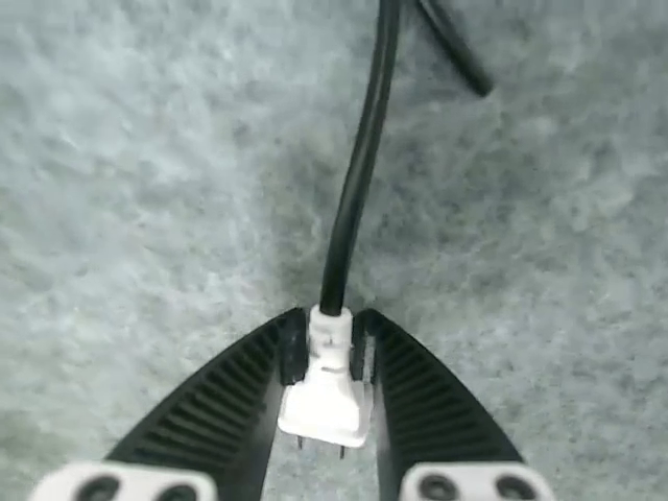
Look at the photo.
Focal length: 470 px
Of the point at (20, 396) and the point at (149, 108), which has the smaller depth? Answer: the point at (149, 108)
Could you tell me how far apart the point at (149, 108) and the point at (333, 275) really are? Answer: approx. 2 inches
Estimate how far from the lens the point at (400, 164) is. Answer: approx. 4 inches
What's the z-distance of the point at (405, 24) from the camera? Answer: approx. 4 inches
